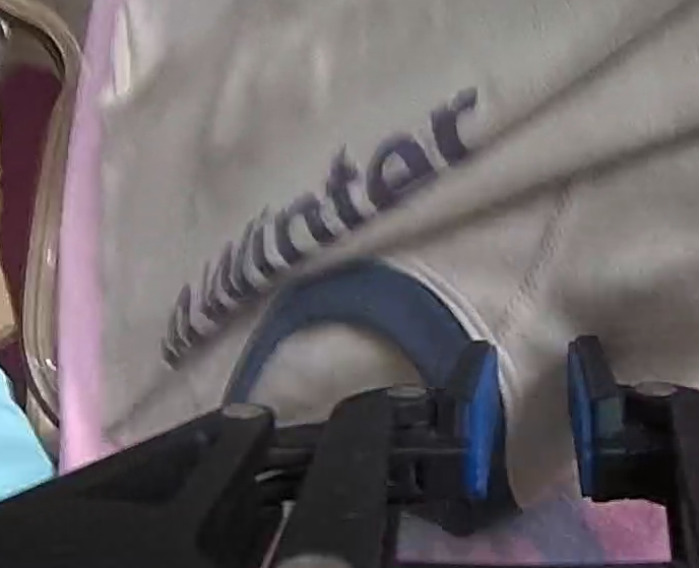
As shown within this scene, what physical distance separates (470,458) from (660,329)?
0.289ft

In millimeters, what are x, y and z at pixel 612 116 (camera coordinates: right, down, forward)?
(65, -42, 178)

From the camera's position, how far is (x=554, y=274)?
190 millimetres

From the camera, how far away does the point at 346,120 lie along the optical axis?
0.27m

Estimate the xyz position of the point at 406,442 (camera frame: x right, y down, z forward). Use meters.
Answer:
(0.007, 0.020, 0.096)

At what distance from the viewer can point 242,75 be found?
337mm

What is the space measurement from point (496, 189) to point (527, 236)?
0.64 inches

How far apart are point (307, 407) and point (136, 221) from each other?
201 millimetres

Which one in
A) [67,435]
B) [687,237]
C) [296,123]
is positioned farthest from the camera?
[67,435]

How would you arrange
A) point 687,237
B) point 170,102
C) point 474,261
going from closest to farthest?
point 687,237
point 474,261
point 170,102

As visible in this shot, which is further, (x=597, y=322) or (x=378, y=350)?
(x=378, y=350)

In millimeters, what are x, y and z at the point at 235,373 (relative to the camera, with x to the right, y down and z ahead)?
(-47, 36, 305)

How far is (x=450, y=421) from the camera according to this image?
10.1cm

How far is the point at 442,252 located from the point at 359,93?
0.246ft

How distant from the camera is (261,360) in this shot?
0.29 meters

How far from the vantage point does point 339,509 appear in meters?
0.07

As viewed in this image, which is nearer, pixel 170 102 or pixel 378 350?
pixel 378 350

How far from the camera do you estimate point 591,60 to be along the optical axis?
0.18 metres

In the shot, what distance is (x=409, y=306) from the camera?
0.23 metres

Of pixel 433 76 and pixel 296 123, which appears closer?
pixel 433 76

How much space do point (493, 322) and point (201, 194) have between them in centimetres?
19.0

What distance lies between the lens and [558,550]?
178 millimetres

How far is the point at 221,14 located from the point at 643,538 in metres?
0.32
